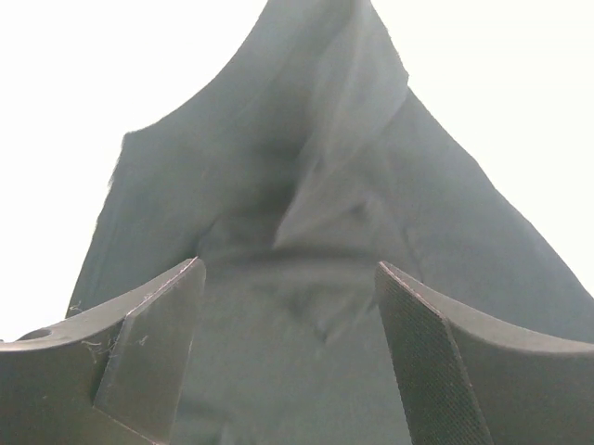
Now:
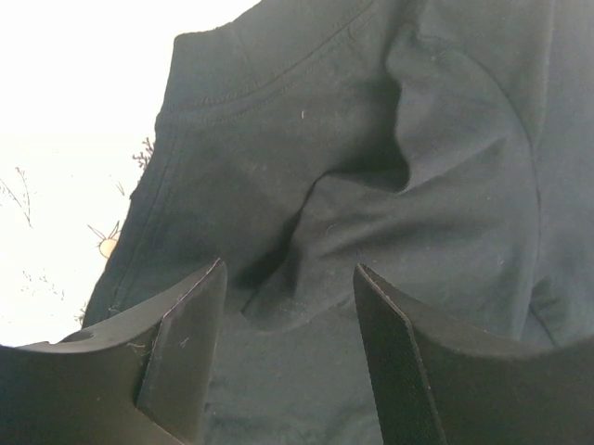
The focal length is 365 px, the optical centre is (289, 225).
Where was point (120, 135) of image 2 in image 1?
[79, 168]
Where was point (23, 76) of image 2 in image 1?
[22, 138]
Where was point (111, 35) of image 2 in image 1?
[70, 111]
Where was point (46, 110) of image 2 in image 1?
[35, 156]
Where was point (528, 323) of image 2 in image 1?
hidden
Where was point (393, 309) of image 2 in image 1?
on the gripper
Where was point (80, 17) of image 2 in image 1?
[52, 103]
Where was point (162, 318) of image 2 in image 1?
on the gripper
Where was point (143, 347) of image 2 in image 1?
on the gripper
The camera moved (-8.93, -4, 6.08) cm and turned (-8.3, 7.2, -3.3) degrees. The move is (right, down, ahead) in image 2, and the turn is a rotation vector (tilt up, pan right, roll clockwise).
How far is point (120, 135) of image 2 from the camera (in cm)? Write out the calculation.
In image 1: (79, 168)
Lens distortion: small
Without the rotation = (79, 168) rotated by (8.3, -7.2, 3.3) degrees = (9, 89)
Parallax in x = 9 - 120 = -111 px
Pixels from centre = 9 - 289 = -280 px
Depth = (focal length · move right - pixels from centre · move ahead) / parallax = (365 · (-8.93) - (-280) · 6.08) / (-111) = (-3259.45 - (-1702.4)) / (-111) = -1557.05 / (-111) = 14.0 cm
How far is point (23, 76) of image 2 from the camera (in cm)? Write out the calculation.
In image 1: (22, 138)
Lens distortion: small
Without the rotation = (22, 138) rotated by (8.3, -7.2, 3.3) degrees = (-66, 46)
Parallax in x = -66 - 23 = -89 px
Pixels from centre = -66 - 289 = -355 px
Depth = (focal length · move right - pixels from centre · move ahead) / parallax = (365 · (-8.93) - (-355) · 6.08) / (-89) = (-3259.45 - (-2158.4)) / (-89) = -1101.05 / (-89) = 12.4 cm
